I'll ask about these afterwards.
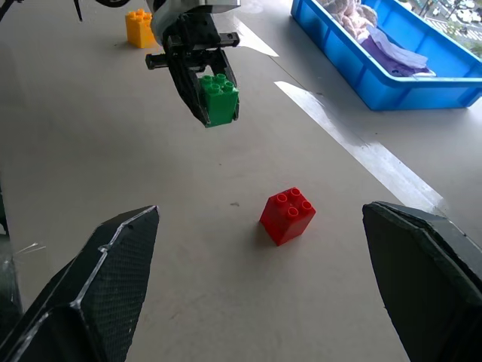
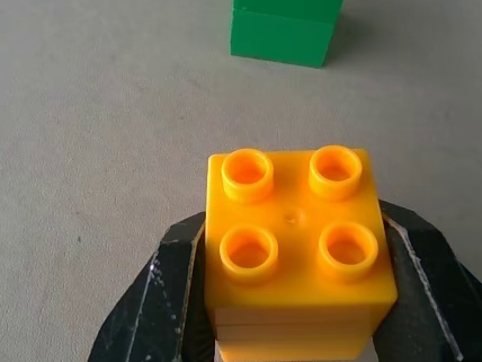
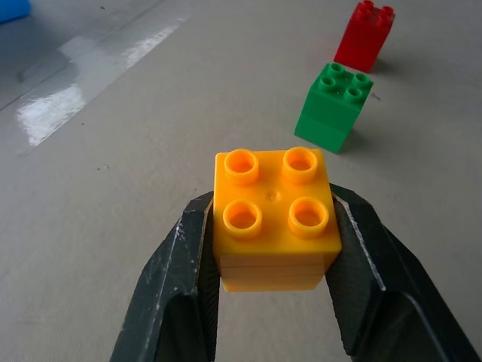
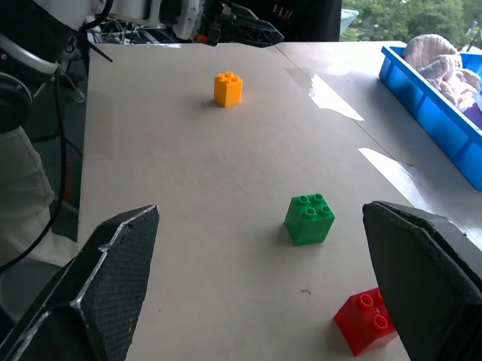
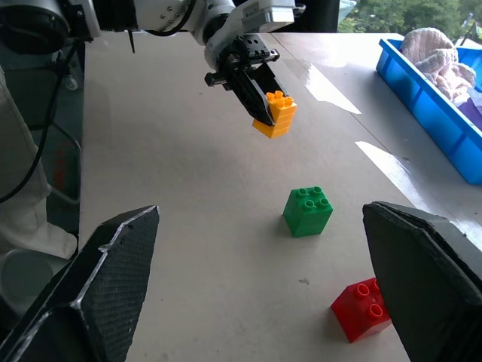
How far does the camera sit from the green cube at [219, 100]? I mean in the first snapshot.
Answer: 9.9 inches
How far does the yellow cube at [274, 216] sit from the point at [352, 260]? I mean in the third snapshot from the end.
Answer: 0.9 inches
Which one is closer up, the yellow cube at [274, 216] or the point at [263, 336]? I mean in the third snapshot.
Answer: the yellow cube at [274, 216]
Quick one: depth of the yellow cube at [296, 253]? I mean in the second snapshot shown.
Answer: 3.0 inches
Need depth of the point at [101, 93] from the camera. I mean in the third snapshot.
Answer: 7.9 inches
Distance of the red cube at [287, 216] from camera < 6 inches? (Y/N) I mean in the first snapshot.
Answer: N
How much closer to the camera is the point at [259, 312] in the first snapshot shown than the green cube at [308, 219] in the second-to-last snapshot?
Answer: 1.3 inches
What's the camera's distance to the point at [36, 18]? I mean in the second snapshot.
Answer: 6.9 inches
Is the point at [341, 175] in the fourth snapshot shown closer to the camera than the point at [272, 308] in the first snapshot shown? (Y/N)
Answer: N
